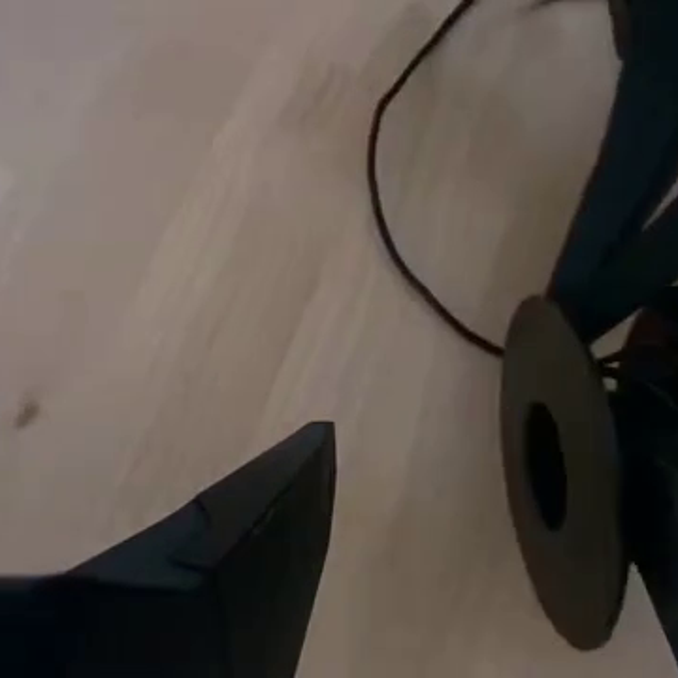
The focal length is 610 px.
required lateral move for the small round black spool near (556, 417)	right
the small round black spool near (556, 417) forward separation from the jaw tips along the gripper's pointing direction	5 millimeters
